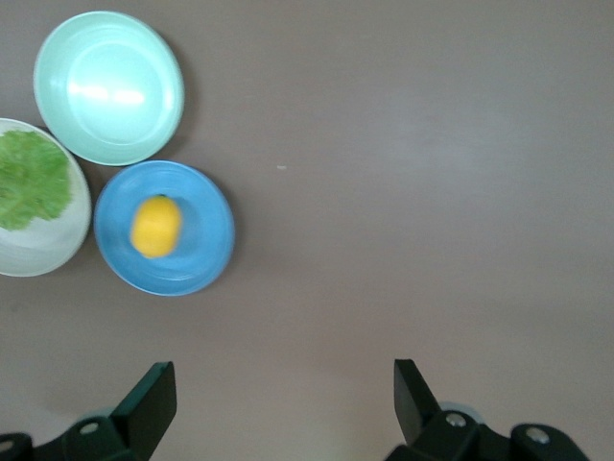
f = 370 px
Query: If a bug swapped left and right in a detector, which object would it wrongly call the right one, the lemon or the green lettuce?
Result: The green lettuce.
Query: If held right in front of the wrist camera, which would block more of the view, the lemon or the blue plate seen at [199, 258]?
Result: The blue plate.
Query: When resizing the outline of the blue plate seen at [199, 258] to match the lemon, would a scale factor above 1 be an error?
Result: Yes.
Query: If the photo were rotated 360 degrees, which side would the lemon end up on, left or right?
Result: Left.
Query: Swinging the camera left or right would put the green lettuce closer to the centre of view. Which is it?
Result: Left.
